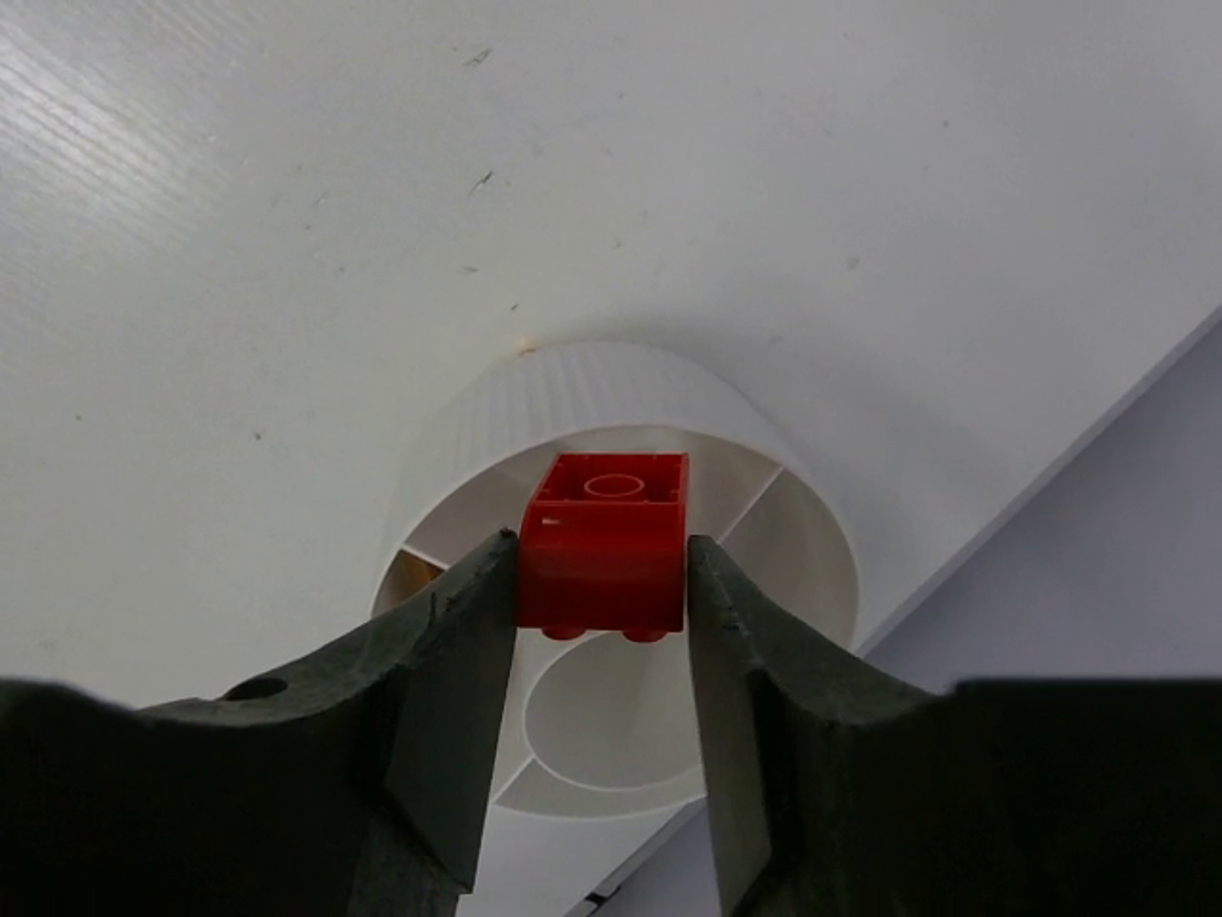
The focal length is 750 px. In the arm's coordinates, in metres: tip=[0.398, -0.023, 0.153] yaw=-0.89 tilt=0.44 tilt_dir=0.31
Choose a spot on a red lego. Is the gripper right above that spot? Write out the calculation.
Red lego: at (604, 524)
Spot straight below the gripper: (599, 547)
Error right in the image ≈ 0.002 m
Error up in the image ≈ 0.005 m
Image right, in the arm's axes = (cos(yaw), sin(yaw)) = (cos(-0.89), sin(-0.89)) = (0.629, -0.777)
Image up, in the arm's axes = (-sin(yaw), cos(yaw)) = (0.777, 0.629)
Move = error right * image right + error up * image up = 0.002 * (0.629, -0.777) + 0.005 * (0.777, 0.629) = (0.005, 0.002) m
Goal = tip + move = (0.398, -0.023) + (0.005, 0.002) = (0.403, -0.021) m
Length of the move = sqrt(0.005^2 + 0.002^2) = 0.005 m
Lined up (within 0.02 m)? 0.005 < 0.02, so yes
